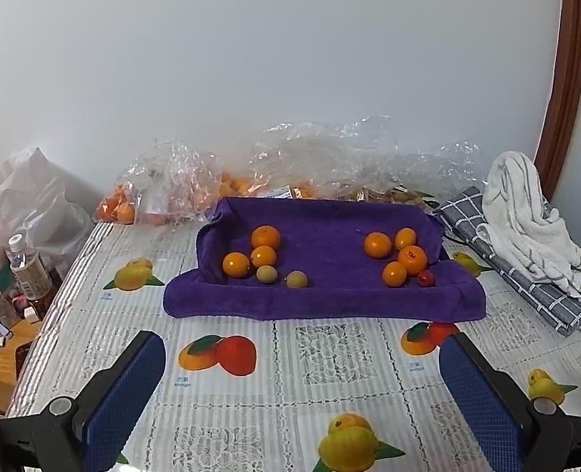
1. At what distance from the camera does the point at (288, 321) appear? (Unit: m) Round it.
About 0.38 m from the camera.
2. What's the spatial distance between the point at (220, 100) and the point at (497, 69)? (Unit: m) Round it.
About 0.57 m.
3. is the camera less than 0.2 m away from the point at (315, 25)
No
